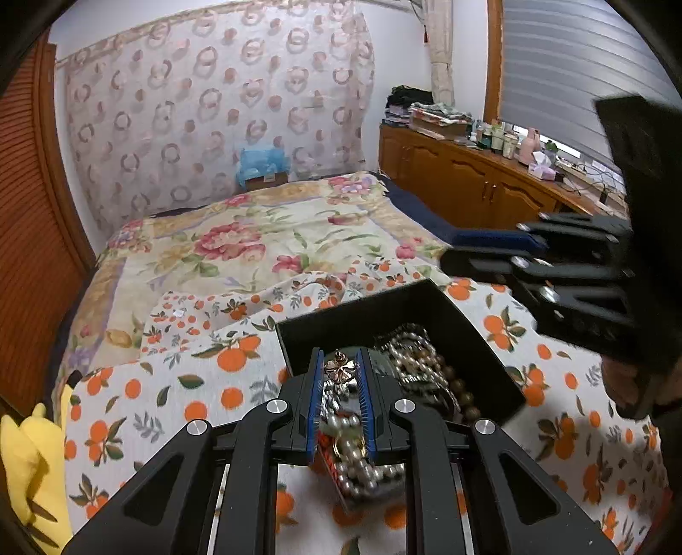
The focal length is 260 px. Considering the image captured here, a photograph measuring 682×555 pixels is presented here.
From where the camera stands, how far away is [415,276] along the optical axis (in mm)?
721

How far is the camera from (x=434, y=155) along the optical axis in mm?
1478

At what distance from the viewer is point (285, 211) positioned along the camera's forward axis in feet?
3.489

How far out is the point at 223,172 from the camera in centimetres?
163.0

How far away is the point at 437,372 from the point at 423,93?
2164 millimetres

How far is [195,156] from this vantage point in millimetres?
1447

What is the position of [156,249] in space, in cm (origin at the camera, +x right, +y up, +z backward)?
(-74.8, 16.7, -86.7)

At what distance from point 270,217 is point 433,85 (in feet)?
5.564

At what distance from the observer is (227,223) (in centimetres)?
99.9

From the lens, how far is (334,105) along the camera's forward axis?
159.6 centimetres

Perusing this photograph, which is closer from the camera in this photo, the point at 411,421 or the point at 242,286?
the point at 411,421

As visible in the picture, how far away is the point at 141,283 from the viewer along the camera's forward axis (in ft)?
2.290

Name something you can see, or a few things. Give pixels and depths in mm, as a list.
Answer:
- clover charm (339, 367): 193 mm
- square black box (455, 333): 188 mm
- orange-print cloth (161, 409): 169 mm

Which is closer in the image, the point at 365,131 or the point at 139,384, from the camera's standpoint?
the point at 139,384

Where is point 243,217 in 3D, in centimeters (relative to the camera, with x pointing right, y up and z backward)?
(-41.2, 31.0, -103.2)

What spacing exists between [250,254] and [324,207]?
0.422 meters

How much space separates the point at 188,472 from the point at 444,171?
5.781ft

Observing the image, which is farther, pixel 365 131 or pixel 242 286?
pixel 365 131
